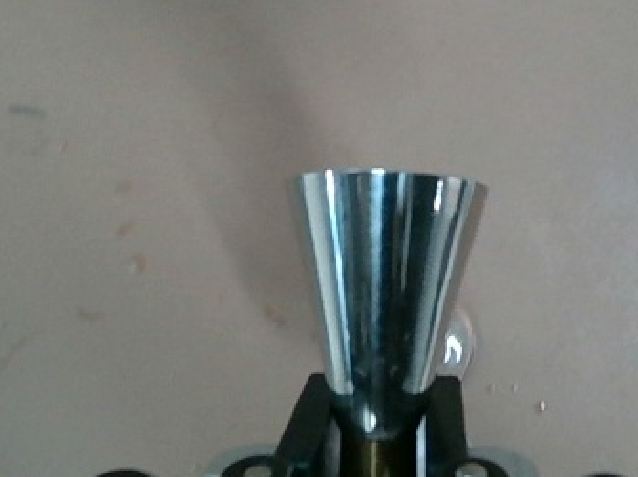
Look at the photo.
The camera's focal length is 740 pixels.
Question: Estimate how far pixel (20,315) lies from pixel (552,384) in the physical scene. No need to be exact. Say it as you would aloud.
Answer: twenty-nine centimetres

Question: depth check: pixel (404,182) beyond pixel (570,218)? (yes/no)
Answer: no

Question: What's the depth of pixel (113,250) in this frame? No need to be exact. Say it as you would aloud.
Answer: forty-one centimetres

